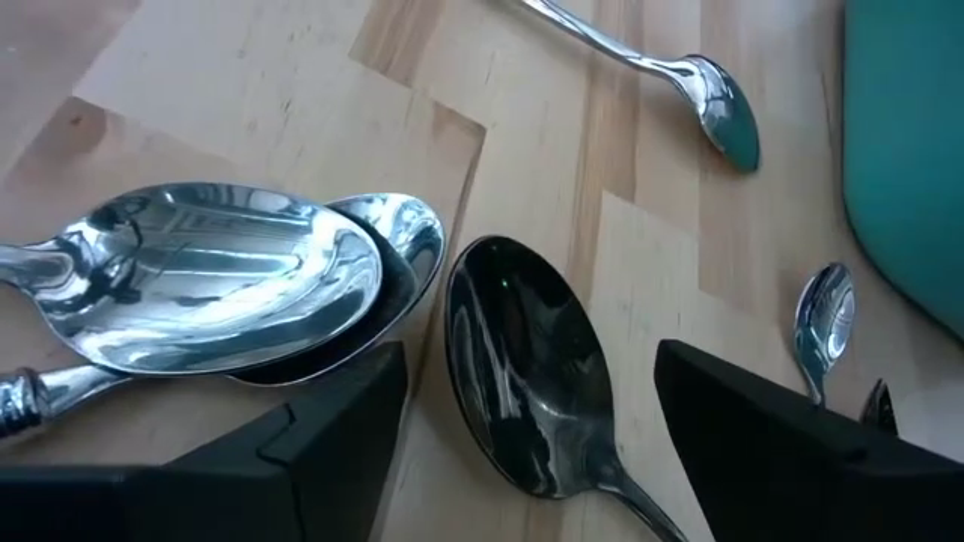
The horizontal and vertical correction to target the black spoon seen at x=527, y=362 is 0.0 cm to the left and 0.2 cm down.
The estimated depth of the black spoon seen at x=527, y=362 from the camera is 11.3 cm.
